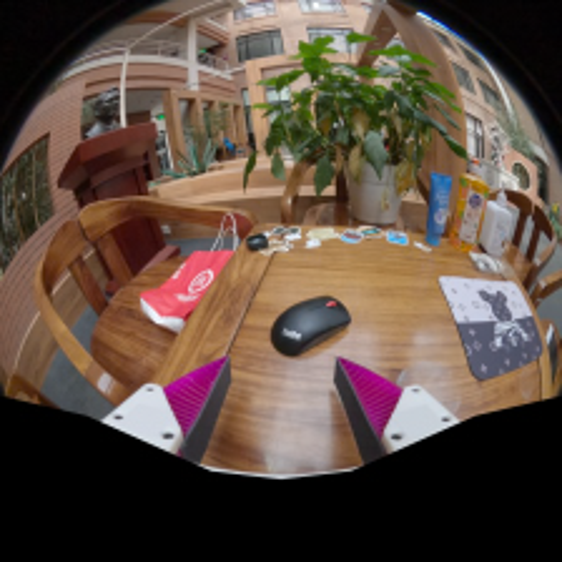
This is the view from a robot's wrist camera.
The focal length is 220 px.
(1) Which of the point at column 299, row 244 and the point at column 227, row 136 is at the greater distance from the camera? Answer in a sentence.
Solution: Of the point at column 299, row 244 and the point at column 227, row 136, the camera is farther from the point at column 227, row 136.
(2) Say how much deeper the point at column 355, row 156 sits than the point at column 370, row 146. Answer in a sentence.
Solution: The extra depth of the point at column 355, row 156 over the point at column 370, row 146 is 4.6 in.
(3) How far would I have to move to get from the point at column 355, row 289 to the point at column 227, row 136 in a straight line? Answer in a sentence.
Solution: The estimated distance from the point at column 227, row 136 to the point at column 355, row 289 is 268.5 in.
(4) For this image, is the point at column 204, row 264 less than 40 in away from the camera? Yes or no?
Solution: Yes.
(5) Say whether the point at column 121, row 191 is located less than 20 in from the camera that shot this. Yes or no?
Solution: No.
(6) Could you tell me how far apart the point at column 204, row 264 and the point at column 299, row 244 really are? Answer in a sentence.
Solution: The actual distance between the point at column 204, row 264 and the point at column 299, row 244 is close to 13.1 in.
(7) Give me the direct distance from the point at column 355, row 156 to the point at column 370, row 146. Reply in plain English.
Solution: Straight-line distance, the point at column 355, row 156 to the point at column 370, row 146: 4.8 in.
